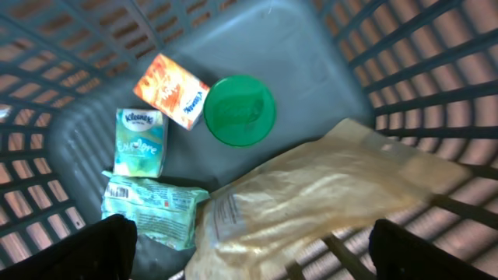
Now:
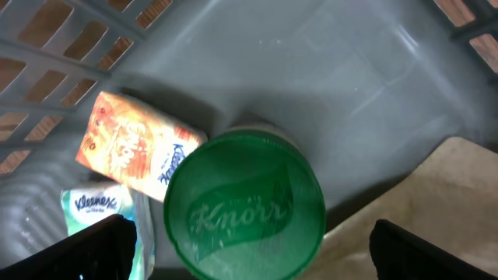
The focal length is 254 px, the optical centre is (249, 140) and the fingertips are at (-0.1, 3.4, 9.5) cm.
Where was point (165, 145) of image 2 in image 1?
[191, 91]
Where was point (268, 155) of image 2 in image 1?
[254, 85]
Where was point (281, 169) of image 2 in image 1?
[259, 92]
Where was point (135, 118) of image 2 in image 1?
[178, 72]
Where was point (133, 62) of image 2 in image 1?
[179, 43]
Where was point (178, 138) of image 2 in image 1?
[201, 88]
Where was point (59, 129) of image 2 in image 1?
[123, 73]
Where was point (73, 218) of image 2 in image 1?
[123, 125]
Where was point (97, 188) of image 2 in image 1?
[142, 110]
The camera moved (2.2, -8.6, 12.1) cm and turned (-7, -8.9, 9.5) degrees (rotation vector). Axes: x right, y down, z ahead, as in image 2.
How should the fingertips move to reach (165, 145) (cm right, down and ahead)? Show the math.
Same point in image 1: (191, 91)
Lens distortion: small
With the camera's turn undone = (191, 91) rotated by (7, 8.9, -9.5) degrees = (220, 67)
Parallax in y = 67 - 145 = -78 px
Pixels from centre = 67 - 140 = -73 px
Depth = (focal length * move down - pixels from centre * move ahead) / parallax = (254 * (-8.6) - (-73) * 12.1) / (-78) = (-2184.4 - (-883.3)) / (-78) = -1301.1 / (-78) = 16.7 cm
Right of the camera = (x - centre x) * depth / focal length = (165 - 249) * 16.7 / 254 = -5.5 cm
Down from the camera = (y - centre y) * depth / focal length = (145 - 140) * 16.7 / 254 = 0.3 cm
Offset = (right, down, depth) - fingertips = (-5.5, 0.3, 16.7) - (-0.1, 3.4, 9.5) = (-5.4, -3.1, 7.2) cm
Between the fingers? no
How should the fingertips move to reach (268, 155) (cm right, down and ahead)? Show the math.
Same point in image 1: (254, 85)
Lens distortion: small
With the camera's turn undone = (254, 85) rotated by (7, 8.9, -9.5) degrees = (282, 47)
Parallax in y = 47 - 155 = -108 px
Pixels from centre = 47 - 140 = -93 px
Depth = (focal length * move down - pixels from centre * move ahead) / parallax = (254 * (-8.6) - (-93) * 12.1) / (-108) = (-2184.4 - (-1125.3)) / (-108) = -1059.1 / (-108) = 9.8 cm
Right of the camera = (x - centre x) * depth / focal length = (268 - 249) * 9.8 / 254 = 0.7 cm
Down from the camera = (y - centre y) * depth / focal length = (155 - 140) * 9.8 / 254 = 0.6 cm
Offset = (right, down, depth) - fingertips = (0.7, 0.6, 9.8) - (-0.1, 3.4, 9.5) = (0.8, -2.8, 0.3) cm
Between the fingers? no
